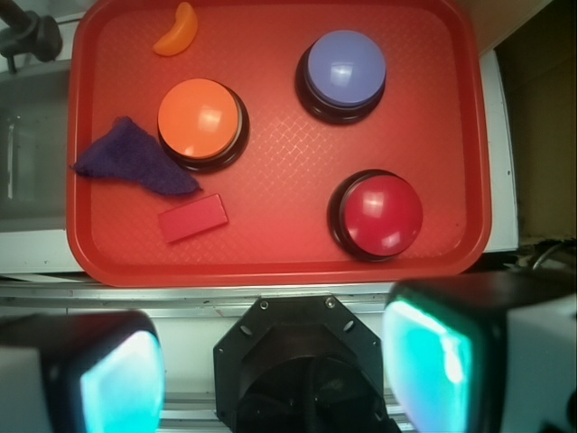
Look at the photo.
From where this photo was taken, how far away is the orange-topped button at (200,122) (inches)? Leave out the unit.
10.1
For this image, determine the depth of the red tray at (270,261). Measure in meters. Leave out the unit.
0.290
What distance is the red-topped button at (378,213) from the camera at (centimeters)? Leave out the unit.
25.6
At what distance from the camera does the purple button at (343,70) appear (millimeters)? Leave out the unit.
264
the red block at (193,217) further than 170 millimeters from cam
yes
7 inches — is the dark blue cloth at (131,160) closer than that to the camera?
no
